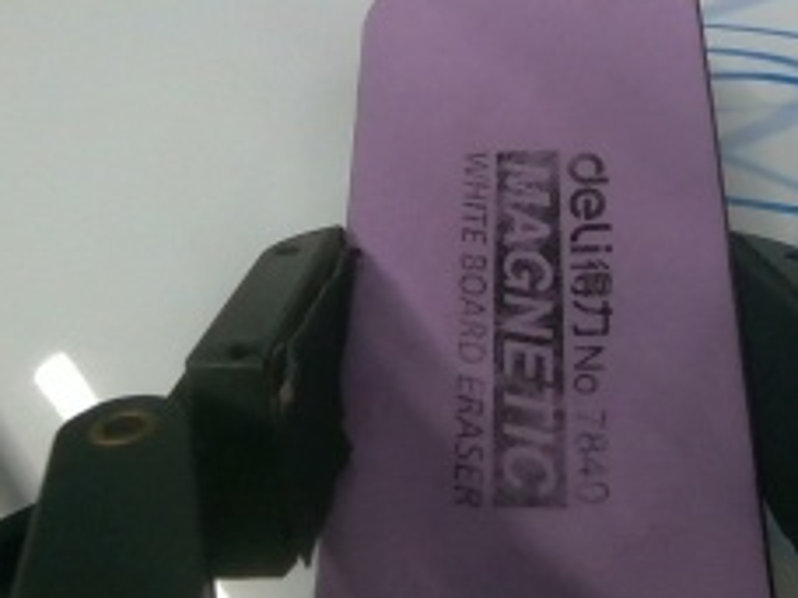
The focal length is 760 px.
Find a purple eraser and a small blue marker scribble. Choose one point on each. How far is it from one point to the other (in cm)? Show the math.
Purple eraser: pixel (544, 543), depth ≈ 7.5 cm
Small blue marker scribble: pixel (789, 75), depth ≈ 13.6 cm
Difference across the image ≈ 7.9 cm
Depth difference = 13.6 - 7.5 = 6.1 cm
Total distance = √(difference across the image² + depth difference²) = √(7.9² + 6.1²) = 10.0 cm
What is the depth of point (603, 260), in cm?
8.3
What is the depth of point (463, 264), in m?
0.085
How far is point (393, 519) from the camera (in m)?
0.078
